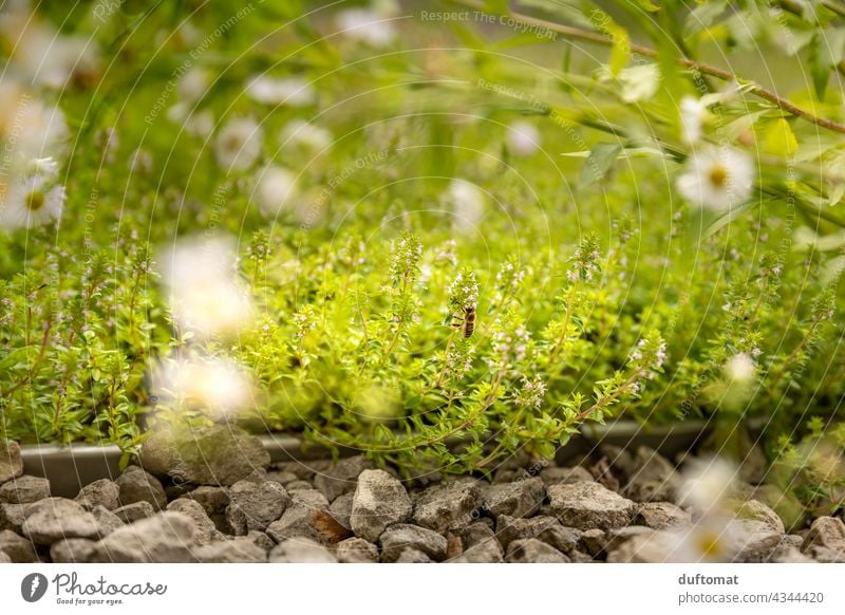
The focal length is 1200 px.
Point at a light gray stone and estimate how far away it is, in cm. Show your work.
Position in the image: (204, 454)
Edges: (141, 453), (269, 457)
Span in the image = sqrt((269 - 141)**2 + (457 - 453)**2) = 128 px
True span ~ 4.7 cm
Depth = focal length * true span / span in the image = 1200 * 4.7 / 128 = 44.1 cm
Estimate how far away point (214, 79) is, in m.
0.53
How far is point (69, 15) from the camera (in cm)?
51.4
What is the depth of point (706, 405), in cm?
48.0
